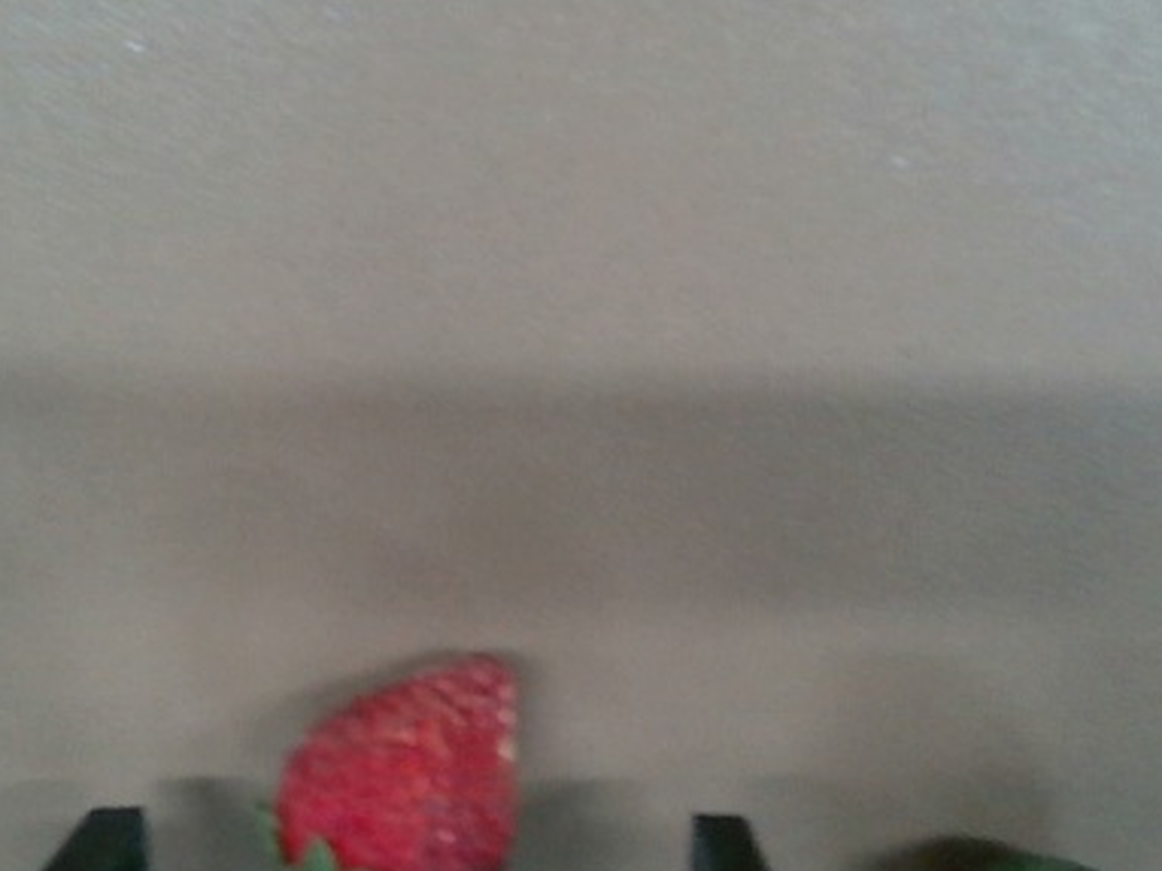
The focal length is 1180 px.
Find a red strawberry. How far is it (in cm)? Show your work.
Position in the image: (398, 784)
Edges: (280, 796), (514, 796)
Size in pixels = 514 − 280 = 234 px
Physical size ≈ 3.0 cm
Distance from the camera = focal length × physical size ÷ size in pixels = 1180 × 3.0 ÷ 234 = 15.1 cm
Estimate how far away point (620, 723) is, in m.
0.164
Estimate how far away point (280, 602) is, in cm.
15.8
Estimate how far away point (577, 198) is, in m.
0.151
